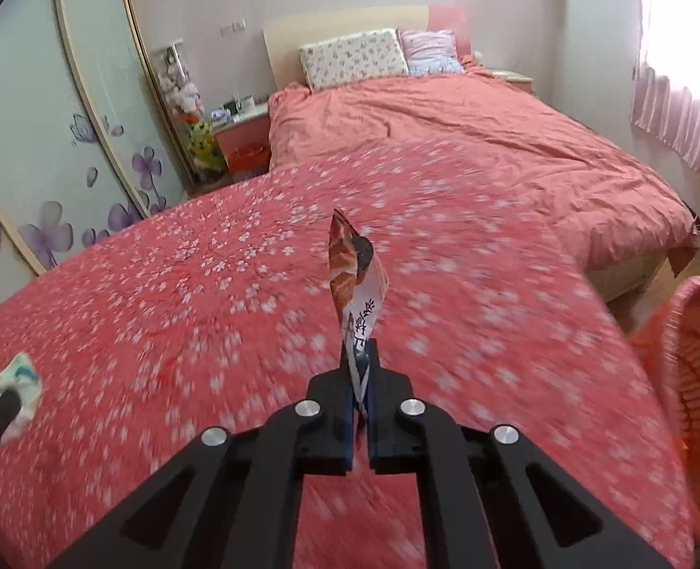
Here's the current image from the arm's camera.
| the point at 471,189 vs the point at 384,262 closest | the point at 384,262 |
| the point at 266,179 z-depth | 13.6 inches |
| farther of the point at 432,200 and the point at 181,125 | the point at 181,125 |
| the point at 160,463 camera depth | 5.5 inches |
| camera range to the point at 198,360 | 7.4 inches |
